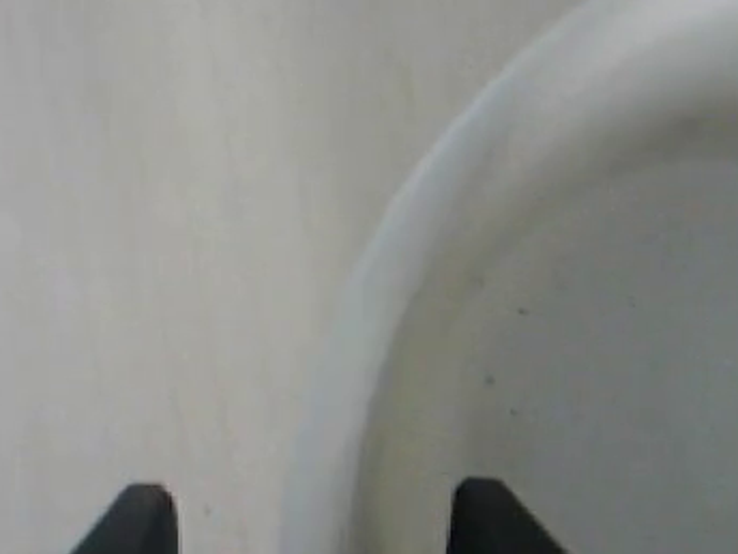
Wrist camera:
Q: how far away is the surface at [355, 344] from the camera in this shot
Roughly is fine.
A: Roughly 0.15 meters.
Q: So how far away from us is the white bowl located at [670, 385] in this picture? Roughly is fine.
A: Roughly 0.16 meters.
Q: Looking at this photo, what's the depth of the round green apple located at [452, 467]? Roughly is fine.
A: There isn't a round green apple in this view.
